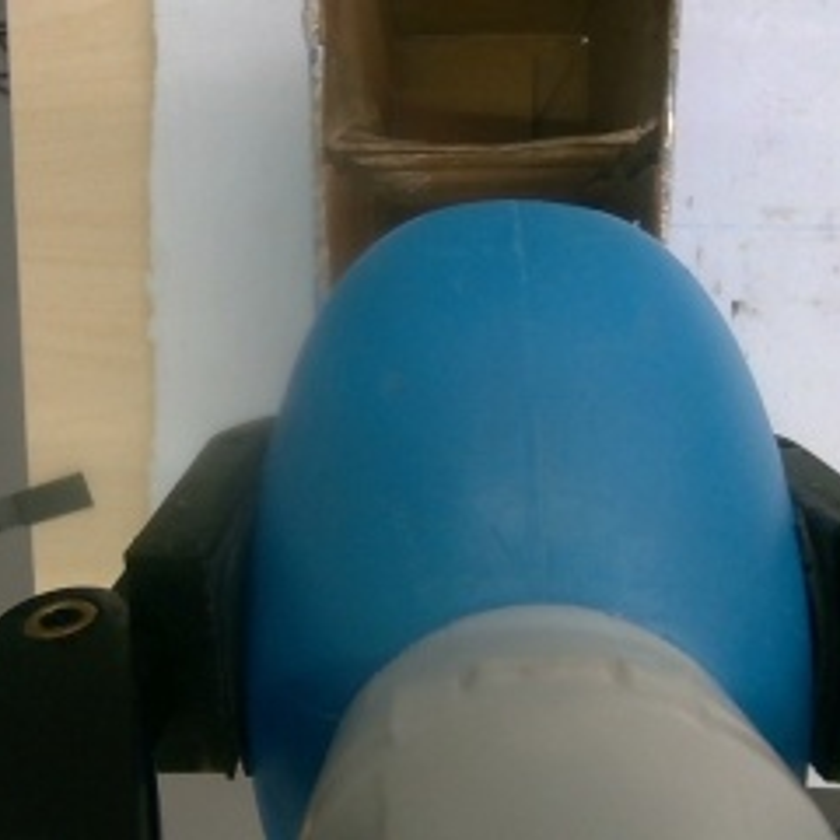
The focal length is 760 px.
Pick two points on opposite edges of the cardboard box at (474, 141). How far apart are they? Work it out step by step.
Physical size ≈ 10.3 cm
Endpoints: (320, 141), (666, 141)
Apparent size = 666 - 320 = 346 px
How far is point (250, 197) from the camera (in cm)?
39.9
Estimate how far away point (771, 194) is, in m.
0.378
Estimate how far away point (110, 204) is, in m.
0.414
